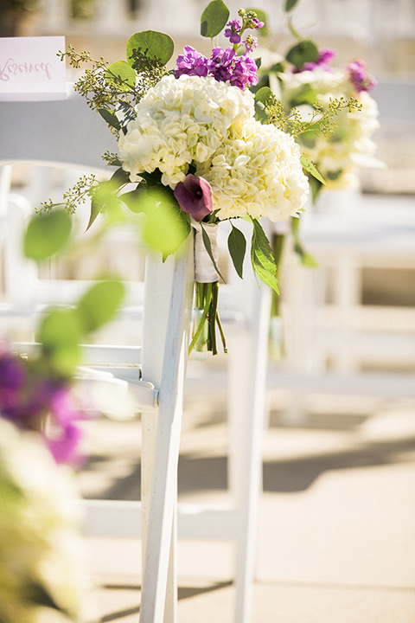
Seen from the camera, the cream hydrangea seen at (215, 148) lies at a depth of 1.24 m.
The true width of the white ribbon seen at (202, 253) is 0.03 m.
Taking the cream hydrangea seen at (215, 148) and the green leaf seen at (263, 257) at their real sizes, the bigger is the cream hydrangea.
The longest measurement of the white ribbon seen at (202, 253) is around 0.07 m.
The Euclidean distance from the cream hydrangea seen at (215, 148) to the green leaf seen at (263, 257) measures 0.15 m.
